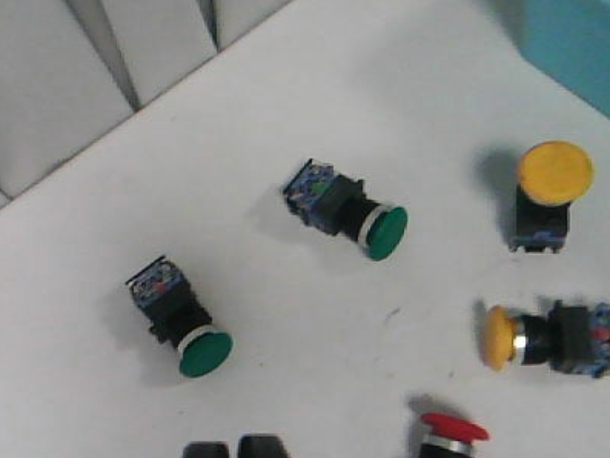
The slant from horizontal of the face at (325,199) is 3°.
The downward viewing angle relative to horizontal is 64°.
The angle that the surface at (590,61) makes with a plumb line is 4°.
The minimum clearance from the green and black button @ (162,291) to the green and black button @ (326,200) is 8 cm.
